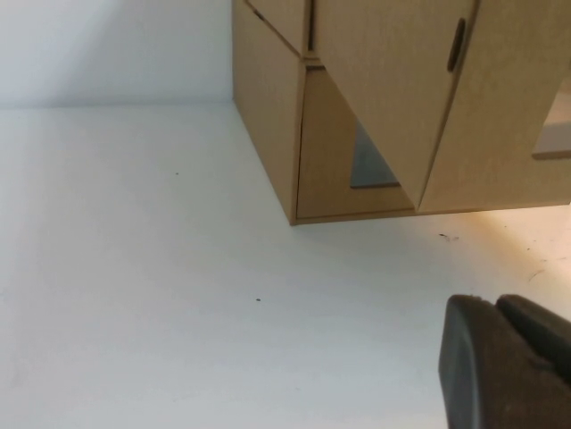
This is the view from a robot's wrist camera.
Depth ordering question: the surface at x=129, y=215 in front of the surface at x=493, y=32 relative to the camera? Nope.
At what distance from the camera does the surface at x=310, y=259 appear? About 16.2 in from the camera.
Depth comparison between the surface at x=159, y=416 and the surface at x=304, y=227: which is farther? I'd go with the surface at x=304, y=227.
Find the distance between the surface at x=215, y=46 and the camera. Its depth is about 24.4 in.
